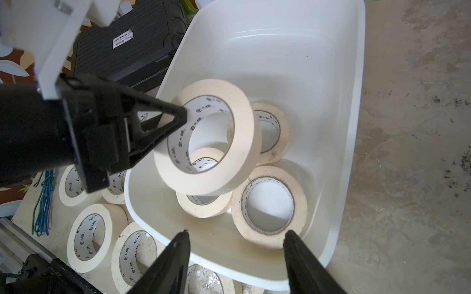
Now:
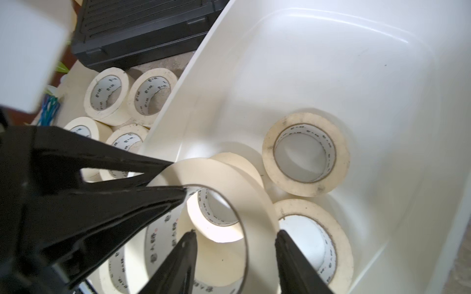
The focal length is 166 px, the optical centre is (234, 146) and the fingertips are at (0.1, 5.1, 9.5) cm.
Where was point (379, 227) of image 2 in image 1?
[323, 170]
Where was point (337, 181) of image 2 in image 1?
[284, 144]
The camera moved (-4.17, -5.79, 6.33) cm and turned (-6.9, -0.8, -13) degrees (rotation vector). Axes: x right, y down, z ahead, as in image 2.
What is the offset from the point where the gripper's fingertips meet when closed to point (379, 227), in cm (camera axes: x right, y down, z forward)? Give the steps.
In image 1: (323, 170)
Lens distortion: small
Corrected for the turn = (323, 170) rotated by (6.9, 0.8, 13) degrees = (319, 170)
Disparity in x = 319 - 379 = -60 px
Pixels from centre = 319 - 234 = 85 px
Depth = (focal length * move right - pixels from centre * move ahead) / disparity = (166 * (-4.17) - 85 * 6.33) / (-60) = (-692.22 - 538.05) / (-60) = -1230.27 / (-60) = 20.5 cm
Right of the camera: about 18.1 cm
Down from the camera: about 9.4 cm
Offset = (right, down, depth) - fingertips = (18.1, 9.4, 20.5) - (0.1, 5.1, 9.5) = (18.0, 4.3, 11.0) cm
Is that point where the fingertips would close? no
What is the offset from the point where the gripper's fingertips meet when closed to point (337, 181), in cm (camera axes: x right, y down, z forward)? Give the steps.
In image 1: (284, 144)
Lens distortion: small
Corrected for the turn = (284, 144) rotated by (6.9, 0.8, 13) degrees = (288, 136)
Disparity in x = 288 - 337 = -49 px
Pixels from centre = 288 - 234 = 54 px
Depth = (focal length * move right - pixels from centre * move ahead) / disparity = (166 * (-4.17) - 54 * 6.33) / (-49) = (-692.22 - 341.82) / (-49) = -1034.04 / (-49) = 21.1 cm
Right of the camera: about 13.2 cm
Down from the camera: about 4.1 cm
Offset = (right, down, depth) - fingertips = (13.2, 4.1, 21.1) - (0.1, 5.1, 9.5) = (13.1, -1.0, 11.6) cm
Is that point where the fingertips would close? no
